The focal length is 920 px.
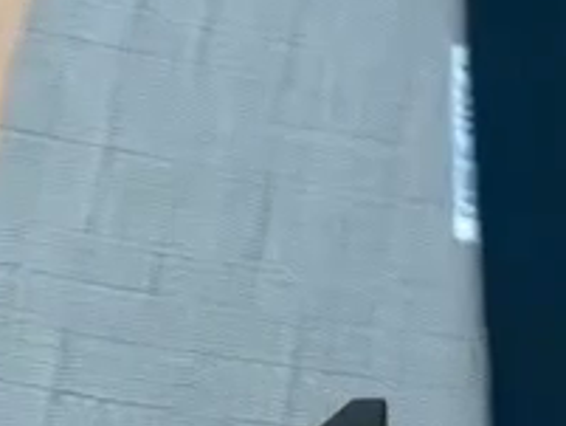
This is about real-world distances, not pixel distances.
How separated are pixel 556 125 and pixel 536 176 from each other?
0.55 inches

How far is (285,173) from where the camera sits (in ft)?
0.71

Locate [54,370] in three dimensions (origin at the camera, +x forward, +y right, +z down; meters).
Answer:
(0.206, -0.049, 0.035)

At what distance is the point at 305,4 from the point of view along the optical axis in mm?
226

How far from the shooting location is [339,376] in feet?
0.67

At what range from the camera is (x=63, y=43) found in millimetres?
226

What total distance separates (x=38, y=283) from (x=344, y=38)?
0.09 meters

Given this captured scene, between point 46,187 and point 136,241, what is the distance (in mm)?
24

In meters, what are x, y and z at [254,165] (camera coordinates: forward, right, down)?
(0.216, -0.006, -0.011)

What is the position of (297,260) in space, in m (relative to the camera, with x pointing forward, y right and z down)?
(0.210, 0.004, 0.011)

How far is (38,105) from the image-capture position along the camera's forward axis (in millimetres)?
222

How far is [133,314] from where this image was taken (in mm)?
208

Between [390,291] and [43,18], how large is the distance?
0.343ft

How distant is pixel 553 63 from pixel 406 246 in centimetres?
5.9

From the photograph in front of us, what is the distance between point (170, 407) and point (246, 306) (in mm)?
28

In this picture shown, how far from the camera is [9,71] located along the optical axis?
0.736ft

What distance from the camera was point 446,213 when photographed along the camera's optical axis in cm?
21.2

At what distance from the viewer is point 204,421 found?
0.20m
